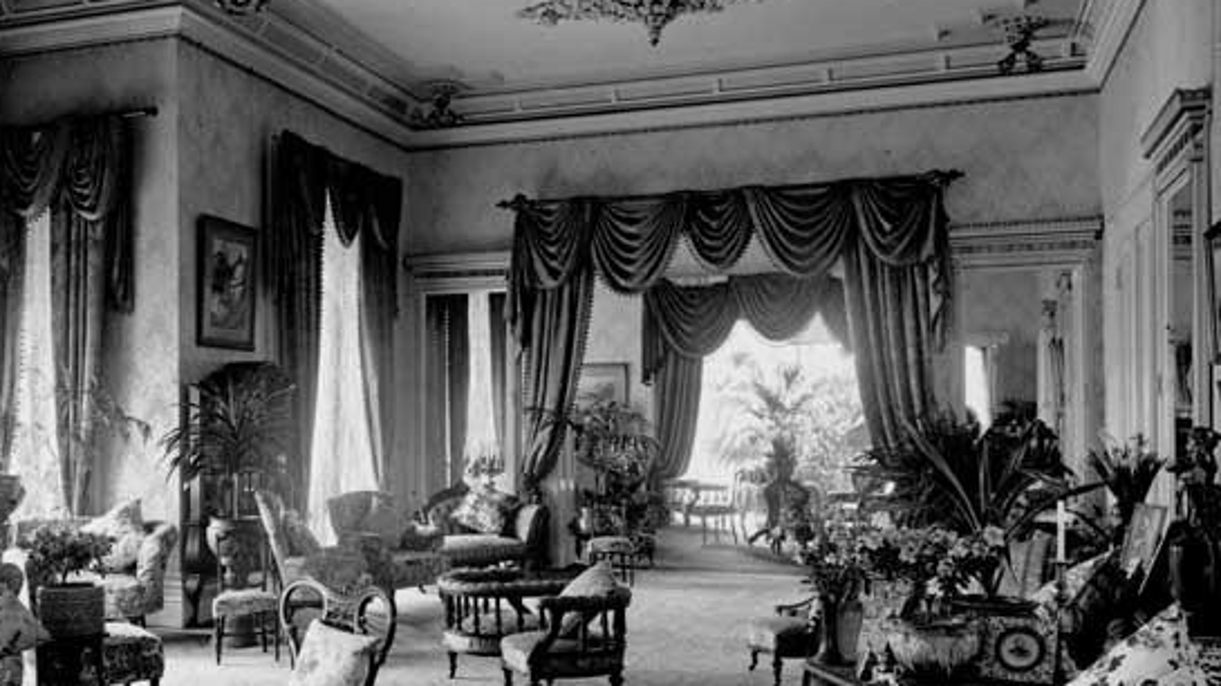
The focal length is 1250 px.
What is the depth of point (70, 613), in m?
5.42
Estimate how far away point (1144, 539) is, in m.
5.09
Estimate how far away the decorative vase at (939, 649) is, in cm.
339.8
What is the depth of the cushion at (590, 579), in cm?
632.8
